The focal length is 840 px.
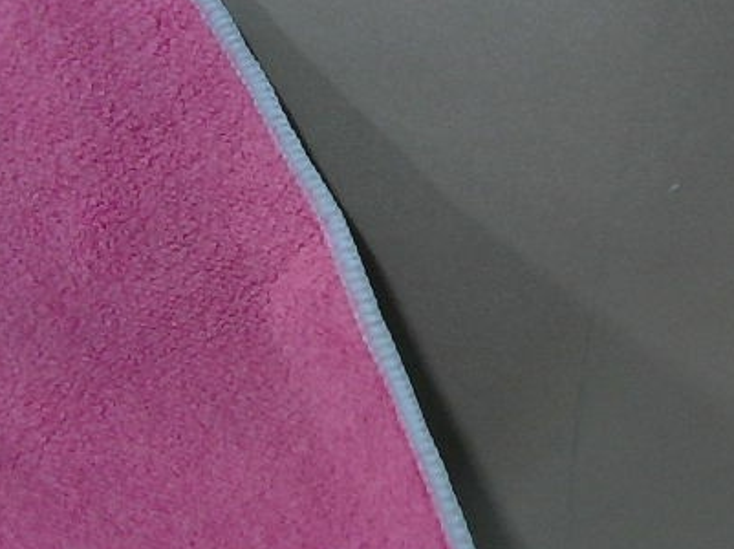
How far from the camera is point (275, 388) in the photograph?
0.214 meters

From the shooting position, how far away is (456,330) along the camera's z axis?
21.1 cm

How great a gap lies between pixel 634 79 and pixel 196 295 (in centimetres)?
12.0

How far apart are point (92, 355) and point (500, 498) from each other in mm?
112

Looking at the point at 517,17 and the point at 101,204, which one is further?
the point at 101,204

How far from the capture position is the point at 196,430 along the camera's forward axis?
0.724 ft

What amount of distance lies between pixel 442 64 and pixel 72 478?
5.72 inches

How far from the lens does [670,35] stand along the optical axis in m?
0.190

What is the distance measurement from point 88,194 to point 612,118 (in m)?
0.136

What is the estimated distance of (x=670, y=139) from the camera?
0.192m

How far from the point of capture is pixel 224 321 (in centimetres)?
21.7

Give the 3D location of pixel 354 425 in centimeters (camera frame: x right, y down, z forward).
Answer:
(-0.3, 3.7, 21.0)

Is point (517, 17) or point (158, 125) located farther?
point (158, 125)

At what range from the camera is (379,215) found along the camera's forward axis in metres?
0.214

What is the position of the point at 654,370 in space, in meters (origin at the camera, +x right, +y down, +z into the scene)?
(0.069, 0.023, 0.199)

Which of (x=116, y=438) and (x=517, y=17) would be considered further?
(x=116, y=438)

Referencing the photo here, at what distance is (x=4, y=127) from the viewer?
0.769 feet

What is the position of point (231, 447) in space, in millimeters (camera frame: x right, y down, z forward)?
(-34, 43, 218)

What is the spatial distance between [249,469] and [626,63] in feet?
0.446

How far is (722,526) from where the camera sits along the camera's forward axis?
0.198m

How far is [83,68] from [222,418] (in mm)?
99
